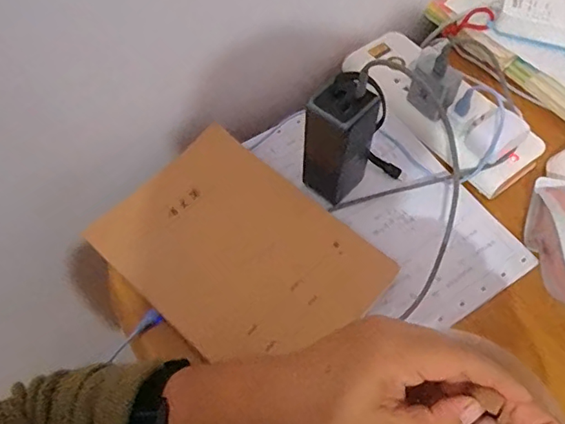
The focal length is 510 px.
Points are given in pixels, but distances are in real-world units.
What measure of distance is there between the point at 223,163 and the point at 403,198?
197 mm

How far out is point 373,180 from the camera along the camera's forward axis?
580 millimetres

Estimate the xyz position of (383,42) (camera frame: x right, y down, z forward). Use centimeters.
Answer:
(12.8, -21.5, 65.2)

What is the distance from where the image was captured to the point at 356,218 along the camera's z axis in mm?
554

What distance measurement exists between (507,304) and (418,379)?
26.5 centimetres

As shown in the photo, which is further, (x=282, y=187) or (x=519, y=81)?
(x=519, y=81)

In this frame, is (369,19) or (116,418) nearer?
(116,418)

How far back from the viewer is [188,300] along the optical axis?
0.49 meters

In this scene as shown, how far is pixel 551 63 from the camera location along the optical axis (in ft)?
2.04

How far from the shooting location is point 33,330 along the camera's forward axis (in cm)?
65.7

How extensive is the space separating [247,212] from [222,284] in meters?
0.08

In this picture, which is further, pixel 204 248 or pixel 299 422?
pixel 204 248

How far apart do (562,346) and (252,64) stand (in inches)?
17.74

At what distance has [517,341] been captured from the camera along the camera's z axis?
0.49m

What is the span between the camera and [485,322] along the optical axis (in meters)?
0.49

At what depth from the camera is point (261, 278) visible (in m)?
0.49

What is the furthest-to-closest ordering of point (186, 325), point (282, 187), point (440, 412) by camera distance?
point (282, 187)
point (186, 325)
point (440, 412)

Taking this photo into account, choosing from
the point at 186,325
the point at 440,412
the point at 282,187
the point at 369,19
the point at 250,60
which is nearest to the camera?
the point at 440,412

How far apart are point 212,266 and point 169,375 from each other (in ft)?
0.50

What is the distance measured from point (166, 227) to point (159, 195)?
1.42 inches

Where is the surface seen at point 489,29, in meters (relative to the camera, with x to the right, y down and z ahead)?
(0.258, -0.228, 0.641)

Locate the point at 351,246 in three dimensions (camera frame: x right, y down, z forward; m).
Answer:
(0.068, 0.034, 0.506)

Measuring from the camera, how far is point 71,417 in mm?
349
